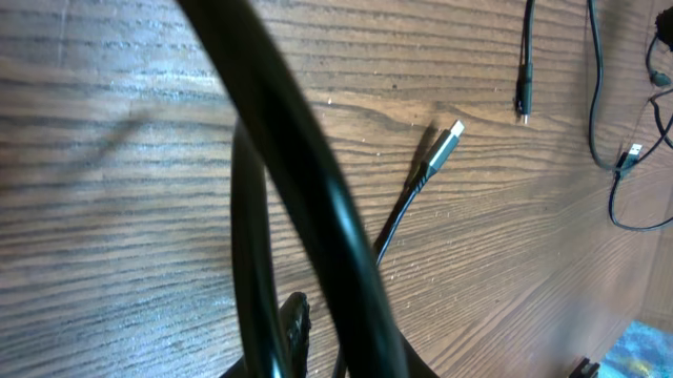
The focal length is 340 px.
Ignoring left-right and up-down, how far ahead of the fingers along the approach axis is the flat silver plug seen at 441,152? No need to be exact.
Roughly 0.11 meters.

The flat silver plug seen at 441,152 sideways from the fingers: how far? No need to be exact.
Close to 0.06 meters right.

